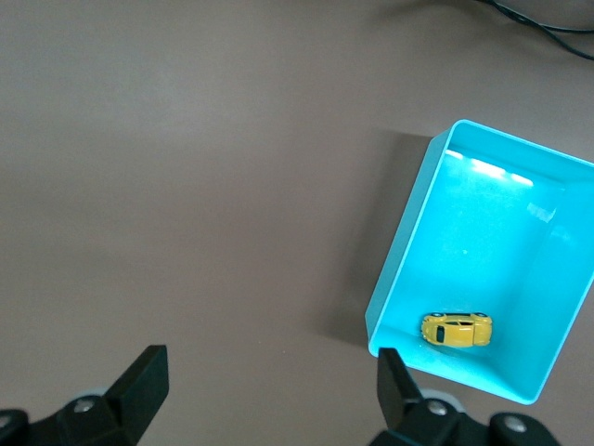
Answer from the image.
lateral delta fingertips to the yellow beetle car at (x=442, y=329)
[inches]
8.9in to the right

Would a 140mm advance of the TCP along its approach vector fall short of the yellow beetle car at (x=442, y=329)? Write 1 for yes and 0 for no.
1

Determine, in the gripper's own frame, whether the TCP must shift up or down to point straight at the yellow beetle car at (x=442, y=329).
down

